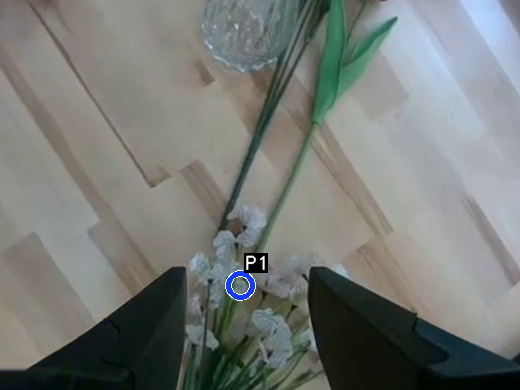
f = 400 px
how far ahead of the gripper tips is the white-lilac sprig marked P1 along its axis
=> 6.6 inches.
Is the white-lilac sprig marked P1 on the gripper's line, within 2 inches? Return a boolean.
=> False
